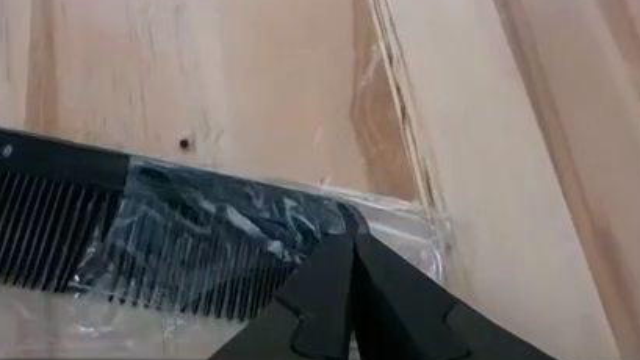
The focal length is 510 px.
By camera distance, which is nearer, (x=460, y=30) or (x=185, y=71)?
(x=185, y=71)

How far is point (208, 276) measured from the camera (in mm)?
103

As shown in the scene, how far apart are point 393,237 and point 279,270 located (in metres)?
0.028

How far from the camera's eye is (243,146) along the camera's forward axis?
11.6 cm

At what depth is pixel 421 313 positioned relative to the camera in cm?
7.1

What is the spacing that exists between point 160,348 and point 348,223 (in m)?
0.047

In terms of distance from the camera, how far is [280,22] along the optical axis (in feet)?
0.418

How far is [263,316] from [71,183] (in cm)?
5.7

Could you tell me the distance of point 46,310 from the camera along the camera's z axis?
9.6cm

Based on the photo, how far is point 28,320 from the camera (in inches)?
3.73

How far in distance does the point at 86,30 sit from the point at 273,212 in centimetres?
6.1

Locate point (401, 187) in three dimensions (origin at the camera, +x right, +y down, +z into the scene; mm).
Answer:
(19, 2, 121)

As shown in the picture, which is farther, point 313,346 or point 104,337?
point 104,337

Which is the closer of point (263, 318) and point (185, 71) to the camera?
point (263, 318)

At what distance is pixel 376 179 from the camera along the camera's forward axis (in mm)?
120

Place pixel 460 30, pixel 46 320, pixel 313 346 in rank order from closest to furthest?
pixel 313 346, pixel 46 320, pixel 460 30

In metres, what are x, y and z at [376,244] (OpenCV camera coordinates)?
(0.011, 0.013, 0.100)

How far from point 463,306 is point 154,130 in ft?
0.248

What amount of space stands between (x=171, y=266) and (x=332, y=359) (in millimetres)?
53

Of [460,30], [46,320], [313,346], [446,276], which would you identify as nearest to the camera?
[313,346]

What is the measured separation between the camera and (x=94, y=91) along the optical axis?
0.112 metres

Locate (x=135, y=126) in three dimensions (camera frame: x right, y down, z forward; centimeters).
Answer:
(-4.1, -1.2, 11.2)

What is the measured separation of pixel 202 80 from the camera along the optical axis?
4.65 inches
